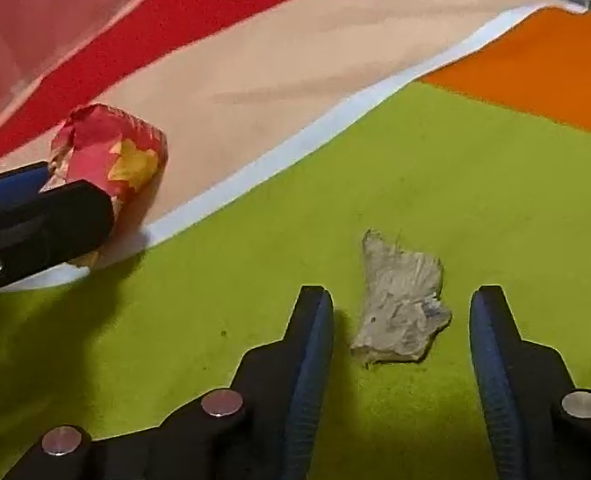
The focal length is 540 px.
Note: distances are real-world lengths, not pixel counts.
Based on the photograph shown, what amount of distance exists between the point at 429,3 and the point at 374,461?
0.16m

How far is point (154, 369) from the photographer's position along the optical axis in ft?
0.43

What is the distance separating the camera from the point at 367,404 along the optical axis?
12.2cm

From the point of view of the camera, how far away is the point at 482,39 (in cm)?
16.7

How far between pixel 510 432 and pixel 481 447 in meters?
0.04

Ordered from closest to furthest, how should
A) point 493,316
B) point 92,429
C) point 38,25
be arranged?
point 493,316 < point 92,429 < point 38,25

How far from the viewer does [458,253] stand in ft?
0.43

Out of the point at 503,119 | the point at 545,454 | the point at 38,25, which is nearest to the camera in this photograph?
the point at 545,454

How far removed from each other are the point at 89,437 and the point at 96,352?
0.194ft

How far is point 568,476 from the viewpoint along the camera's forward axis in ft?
0.21

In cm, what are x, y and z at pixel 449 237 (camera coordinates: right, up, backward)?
(3.9, 0.0, -13.3)

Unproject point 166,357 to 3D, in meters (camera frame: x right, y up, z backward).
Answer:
(-0.033, -0.030, -0.132)

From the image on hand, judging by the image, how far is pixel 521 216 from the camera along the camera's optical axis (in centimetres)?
13.0

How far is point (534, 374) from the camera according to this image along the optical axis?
8.5 cm

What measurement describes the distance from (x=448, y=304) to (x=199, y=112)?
0.10 metres

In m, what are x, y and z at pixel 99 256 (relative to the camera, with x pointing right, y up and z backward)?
(-0.058, -0.006, -0.153)

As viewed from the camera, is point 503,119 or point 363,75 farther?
point 363,75

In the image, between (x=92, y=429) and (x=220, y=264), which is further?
(x=220, y=264)

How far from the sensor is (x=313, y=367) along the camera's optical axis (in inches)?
3.91

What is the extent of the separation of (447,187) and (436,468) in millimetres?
72

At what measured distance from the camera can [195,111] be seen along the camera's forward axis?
173mm

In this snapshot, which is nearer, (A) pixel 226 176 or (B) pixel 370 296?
(B) pixel 370 296

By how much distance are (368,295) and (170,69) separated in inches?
4.43
